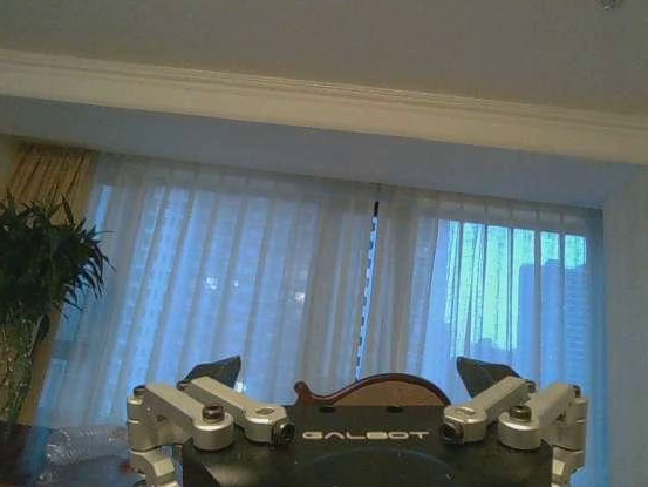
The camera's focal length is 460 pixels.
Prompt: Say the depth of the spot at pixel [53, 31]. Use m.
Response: About 2.327 m.

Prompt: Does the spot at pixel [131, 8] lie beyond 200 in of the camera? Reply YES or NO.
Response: NO.

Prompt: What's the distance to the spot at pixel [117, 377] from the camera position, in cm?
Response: About 295.2 cm.

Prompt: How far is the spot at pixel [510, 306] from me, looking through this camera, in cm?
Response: About 299.9 cm.

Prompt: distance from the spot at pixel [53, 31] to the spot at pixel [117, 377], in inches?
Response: About 80.1 in.

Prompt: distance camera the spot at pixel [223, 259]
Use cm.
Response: About 314.1 cm.

